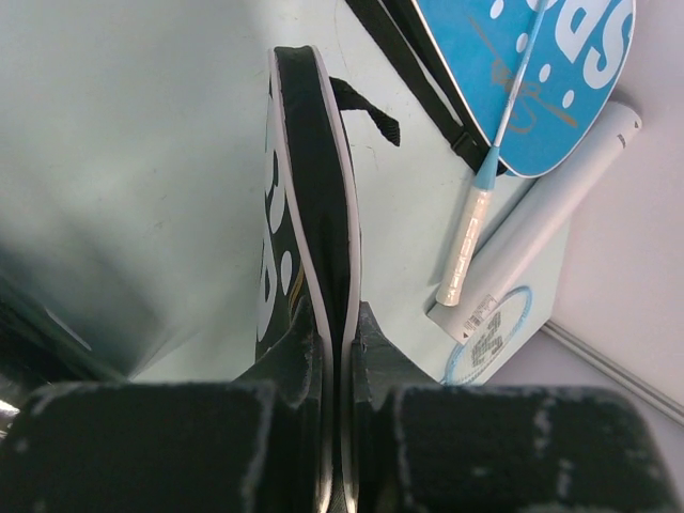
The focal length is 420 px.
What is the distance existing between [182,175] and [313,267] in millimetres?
199

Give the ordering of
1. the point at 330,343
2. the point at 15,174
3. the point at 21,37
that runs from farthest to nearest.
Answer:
the point at 15,174 > the point at 21,37 > the point at 330,343

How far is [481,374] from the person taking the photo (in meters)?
0.892

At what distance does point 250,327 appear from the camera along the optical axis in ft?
1.291

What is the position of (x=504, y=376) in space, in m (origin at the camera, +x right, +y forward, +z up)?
(0.383, 1.001, -0.282)

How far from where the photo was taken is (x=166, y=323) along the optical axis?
33.3cm

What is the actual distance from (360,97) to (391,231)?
0.512ft

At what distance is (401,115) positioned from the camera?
373mm

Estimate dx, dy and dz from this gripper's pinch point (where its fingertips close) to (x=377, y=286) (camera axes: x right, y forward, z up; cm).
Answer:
(3.9, 33.7, -1.4)

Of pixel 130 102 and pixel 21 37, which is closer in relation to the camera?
pixel 21 37

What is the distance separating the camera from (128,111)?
0.240 meters

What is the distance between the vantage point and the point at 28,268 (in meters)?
0.250

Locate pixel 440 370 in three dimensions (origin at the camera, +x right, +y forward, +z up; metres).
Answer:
(0.168, 0.738, -0.196)

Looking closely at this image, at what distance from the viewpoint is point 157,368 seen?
0.351m

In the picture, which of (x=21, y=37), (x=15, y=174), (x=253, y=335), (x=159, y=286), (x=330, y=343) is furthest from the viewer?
(x=253, y=335)

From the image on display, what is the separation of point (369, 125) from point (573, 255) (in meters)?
0.656

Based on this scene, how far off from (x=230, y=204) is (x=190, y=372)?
166 millimetres

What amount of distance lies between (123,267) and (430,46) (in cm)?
29.0

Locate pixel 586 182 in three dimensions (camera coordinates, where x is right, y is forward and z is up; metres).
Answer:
(0.327, 0.564, 0.106)

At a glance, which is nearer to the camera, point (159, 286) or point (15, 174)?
point (15, 174)

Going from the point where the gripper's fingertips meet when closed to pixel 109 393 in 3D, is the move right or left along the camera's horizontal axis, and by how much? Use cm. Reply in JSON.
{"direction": "left", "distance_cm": 1.8}

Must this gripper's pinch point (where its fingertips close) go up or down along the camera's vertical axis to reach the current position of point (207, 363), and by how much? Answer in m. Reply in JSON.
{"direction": "down", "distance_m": 0.078}

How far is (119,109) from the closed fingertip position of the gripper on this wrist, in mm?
186

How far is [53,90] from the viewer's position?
0.703 ft

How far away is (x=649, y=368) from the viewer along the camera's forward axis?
2.807ft

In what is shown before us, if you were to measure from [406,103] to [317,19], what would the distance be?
11.7 centimetres

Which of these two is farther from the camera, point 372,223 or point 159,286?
point 372,223
